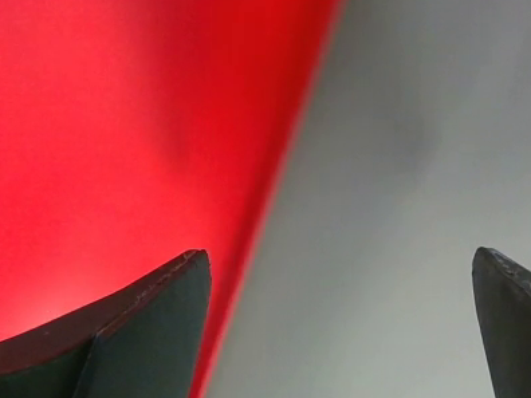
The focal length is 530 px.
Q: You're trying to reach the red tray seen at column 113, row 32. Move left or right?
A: left
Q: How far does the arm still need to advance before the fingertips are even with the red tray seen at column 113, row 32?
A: 0.050 meters
